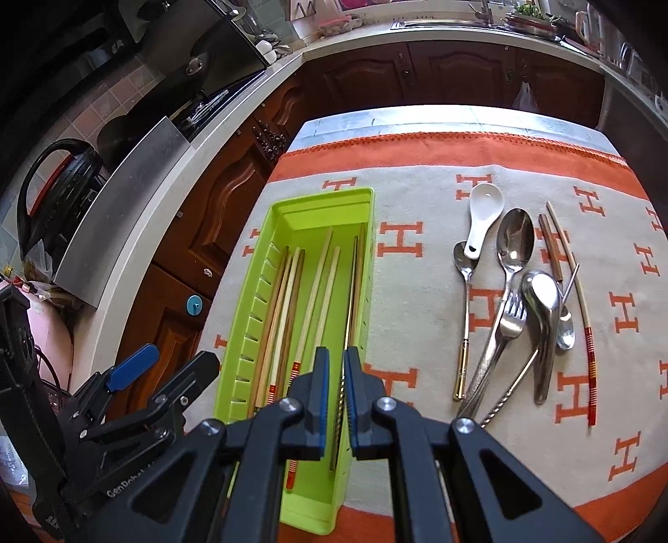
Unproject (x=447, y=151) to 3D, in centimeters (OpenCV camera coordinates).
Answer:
(15.3, -18.4, 28.7)

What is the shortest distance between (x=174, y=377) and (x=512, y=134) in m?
0.487

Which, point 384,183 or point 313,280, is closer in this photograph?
point 313,280

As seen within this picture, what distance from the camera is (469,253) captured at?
188mm

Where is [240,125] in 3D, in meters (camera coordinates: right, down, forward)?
(-0.206, -0.354, 0.448)

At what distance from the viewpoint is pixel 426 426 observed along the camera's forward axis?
0.070 m

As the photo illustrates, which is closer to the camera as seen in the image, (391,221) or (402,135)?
(391,221)

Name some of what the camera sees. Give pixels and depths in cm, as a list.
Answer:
- lime green tray [317, 201]: 25.9 cm
- thin metal chopstick [350, 305]: 23.1 cm
- fork [512, 318]: 16.5 cm
- white ceramic spoon [482, 213]: 22.4 cm

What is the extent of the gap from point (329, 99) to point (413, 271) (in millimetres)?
861

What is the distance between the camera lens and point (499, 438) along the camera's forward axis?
5.58 inches

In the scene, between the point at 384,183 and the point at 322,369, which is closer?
the point at 322,369

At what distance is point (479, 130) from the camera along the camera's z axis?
29.6 centimetres

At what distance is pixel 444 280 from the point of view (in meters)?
0.216

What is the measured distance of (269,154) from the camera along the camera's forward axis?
56.0 centimetres

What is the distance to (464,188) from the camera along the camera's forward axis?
253 millimetres

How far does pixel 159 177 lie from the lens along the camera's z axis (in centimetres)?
34.2

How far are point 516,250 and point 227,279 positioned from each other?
0.327 metres

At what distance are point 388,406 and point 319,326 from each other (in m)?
0.160
